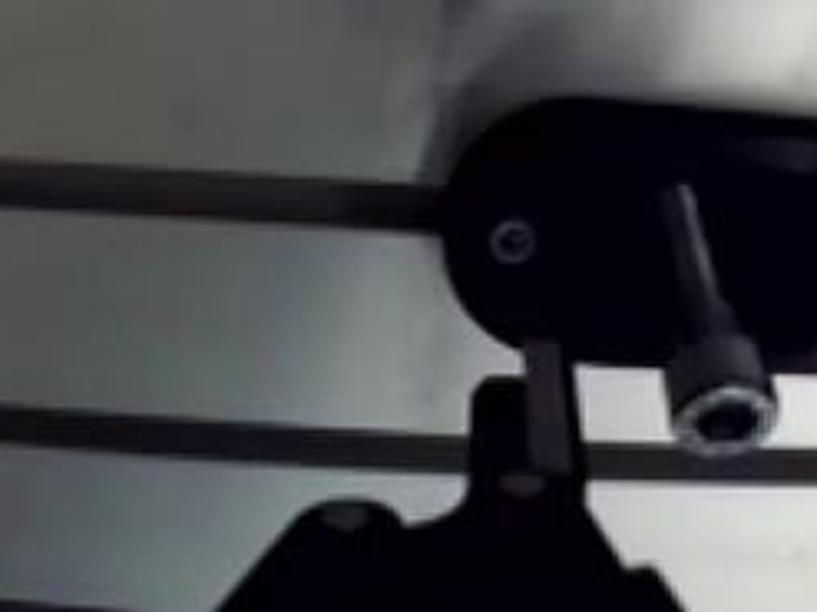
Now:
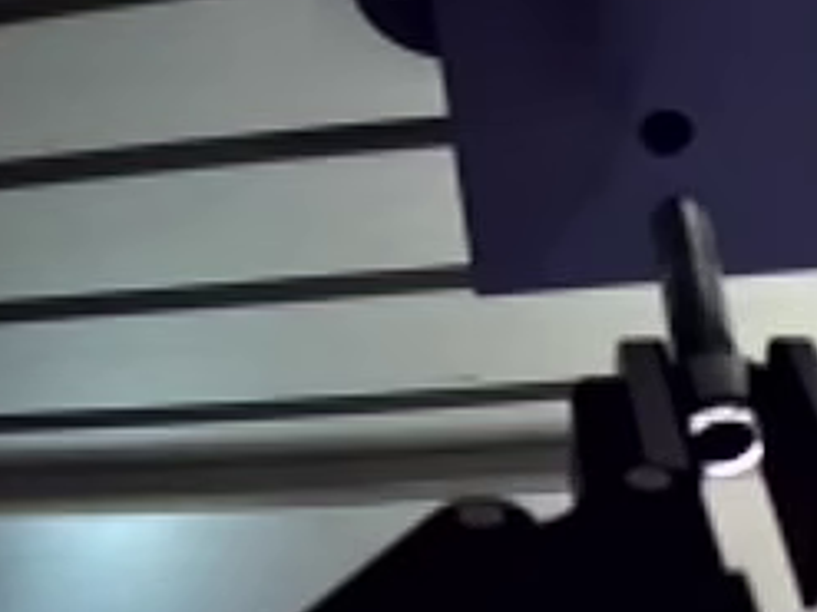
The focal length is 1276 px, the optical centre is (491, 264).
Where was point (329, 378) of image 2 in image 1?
out of view
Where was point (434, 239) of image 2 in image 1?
out of view
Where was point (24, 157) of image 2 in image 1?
out of view
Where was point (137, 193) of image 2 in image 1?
out of view
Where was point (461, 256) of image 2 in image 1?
out of view
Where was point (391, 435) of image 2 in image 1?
out of view
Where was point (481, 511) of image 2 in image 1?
on the gripper
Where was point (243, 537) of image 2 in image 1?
out of view
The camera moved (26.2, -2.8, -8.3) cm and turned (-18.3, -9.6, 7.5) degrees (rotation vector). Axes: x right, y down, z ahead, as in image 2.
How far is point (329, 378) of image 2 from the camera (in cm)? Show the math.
Match in image 1: out of view, so can't triangulate
Depth by eye ≈ 37.3 cm
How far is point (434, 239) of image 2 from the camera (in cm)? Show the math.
Match in image 1: out of view, so can't triangulate
Depth by eye ≈ 33.4 cm
